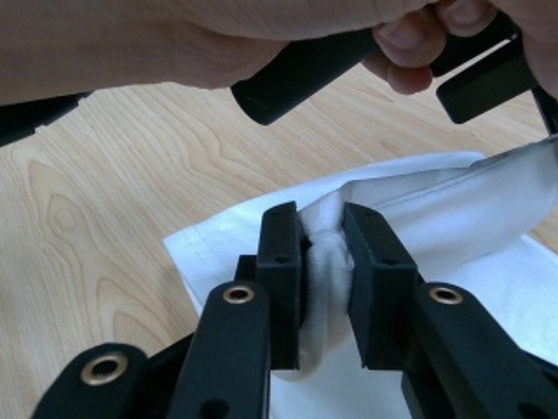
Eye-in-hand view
Operator: Which is further into the scene, point 170,266 or point 269,65?
A) point 269,65
B) point 170,266
Robot: B
Operator: What's the camera depth reading for the light wooden table seen at 46,229?
A) 168mm
B) 390mm
C) 256mm
Robot: C
Operator: what depth is point 225,222 at
A) 144mm
B) 241mm
C) 404mm
D) 676mm
Robot: B
Operator: Tell me the distance between the camera and point 374,274.
A) 61mm
B) 137mm
C) 92mm
Robot: C
Operator: Point 532,46 is how far from the camera?
A) 283mm
B) 62mm
C) 103mm
D) 171mm
Robot: B
Operator: Estimate how far from the lens point 318,144 is.
A) 567mm
B) 163mm
C) 304mm
Robot: C
Operator: i need the depth for point 412,274
A) 203mm
B) 303mm
C) 136mm
D) 91mm
Robot: D
Operator: What's the as-the-crow-flies distance from point 170,266 to point 318,144?
A) 489mm
B) 151mm
C) 271mm
Robot: B
